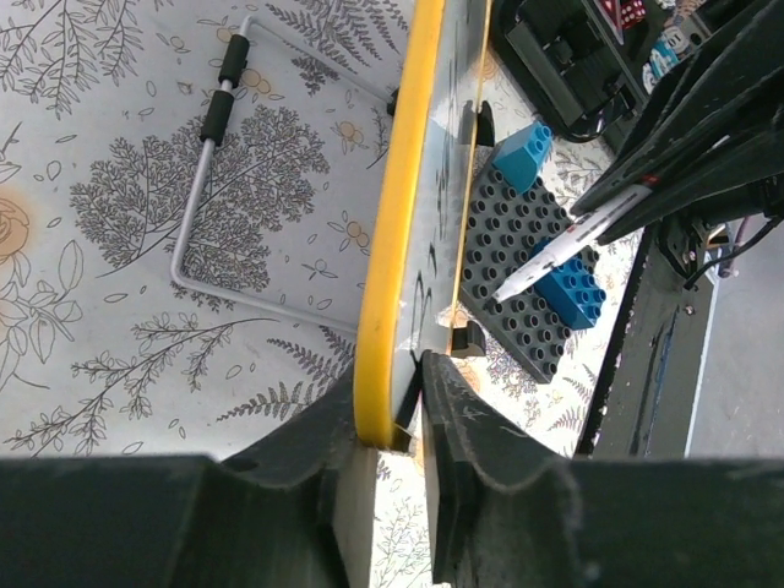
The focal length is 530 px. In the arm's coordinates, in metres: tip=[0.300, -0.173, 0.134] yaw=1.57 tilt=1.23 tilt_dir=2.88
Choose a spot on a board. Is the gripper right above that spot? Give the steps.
Board: pixel (419, 159)
Going straight down, the gripper lands at: (248, 395)
Offset right in the picture ≈ -0.030 m (as if seen from straight overhead; perspective puts the point's pixel right of the landing spot)
Offset up in the picture ≈ 0.032 m
Picture right, in the arm's axes = (cos(yaw), sin(yaw)) = (cos(1.57), sin(1.57)) = (0.001, 1.000)
Picture up, in the arm's axes = (-sin(yaw), cos(yaw)) = (-1.000, 0.001)
Move = offset right * picture right + offset up * picture up = -0.030 * (0.001, 1.000) + 0.032 * (-1.000, 0.001) = (-0.032, -0.030) m
Goal = tip + move = (0.300, -0.173) + (-0.032, -0.030) = (0.268, -0.203) m
Length of the move = sqrt((-0.032)^2 + (-0.030)^2) = 0.044 m
Lined up (within 0.02 m)? 0.044 >= 0.02, so no
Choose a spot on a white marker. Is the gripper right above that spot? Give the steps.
White marker: pixel (595, 221)
Going straight down, the gripper lands at: (248, 395)
Offset right in the picture ≈ 0.089 m
Offset up in the picture ≈ 0.065 m
Picture right, in the arm's axes = (cos(yaw), sin(yaw)) = (cos(1.57), sin(1.57)) = (0.001, 1.000)
Picture up, in the arm's axes = (-sin(yaw), cos(yaw)) = (-1.000, 0.001)
Move = offset right * picture right + offset up * picture up = 0.089 * (0.001, 1.000) + 0.065 * (-1.000, 0.001) = (-0.065, 0.089) m
Goal = tip + move = (0.300, -0.173) + (-0.065, 0.089) = (0.235, -0.084) m
Length of the move = sqrt((-0.065)^2 + 0.089^2) = 0.110 m
Lined up (within 0.02 m)? 0.110 >= 0.02, so no
